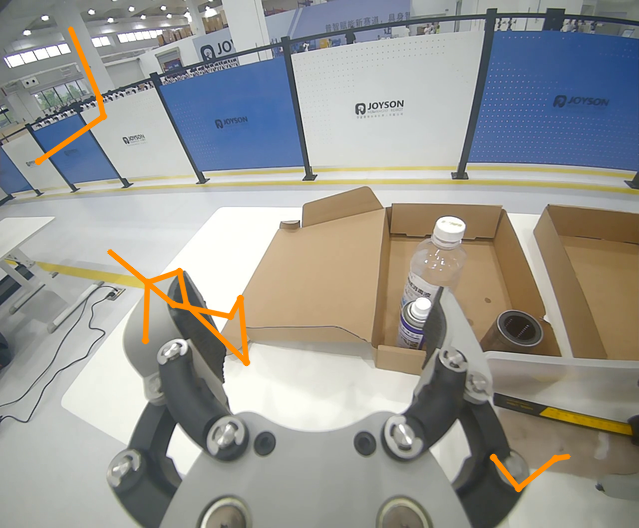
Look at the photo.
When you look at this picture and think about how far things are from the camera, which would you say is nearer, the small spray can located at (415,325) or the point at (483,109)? The small spray can located at (415,325).
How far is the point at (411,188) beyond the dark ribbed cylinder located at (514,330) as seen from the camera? 178 cm.
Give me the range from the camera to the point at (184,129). 258 cm.
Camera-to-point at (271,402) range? 34 cm.
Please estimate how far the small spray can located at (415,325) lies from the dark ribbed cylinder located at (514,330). 14 cm.
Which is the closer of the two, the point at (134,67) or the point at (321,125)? The point at (321,125).
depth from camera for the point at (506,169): 204 cm.
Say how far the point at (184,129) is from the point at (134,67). 110 cm.
